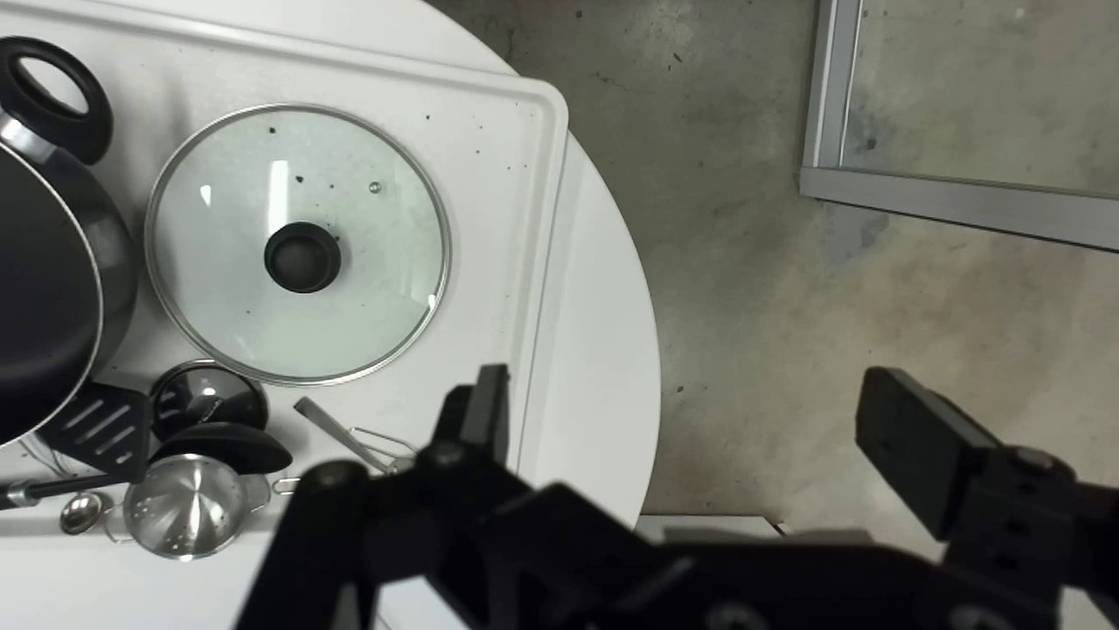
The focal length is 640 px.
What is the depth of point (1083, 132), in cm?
146.9
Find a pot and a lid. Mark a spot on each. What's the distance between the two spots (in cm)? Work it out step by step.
Pot: pixel (67, 261), depth ≈ 51.1 cm
Lid: pixel (297, 237), depth ≈ 48.5 cm
Gap across the image ≈ 19.4 cm
Depth gap = 51.1 − 48.5 = 2.6 cm
Total distance = √(gap across the image² + depth gap²) = √(19.4² + 2.6²) = 19.6 cm
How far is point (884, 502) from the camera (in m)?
1.626
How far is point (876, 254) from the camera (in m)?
1.428
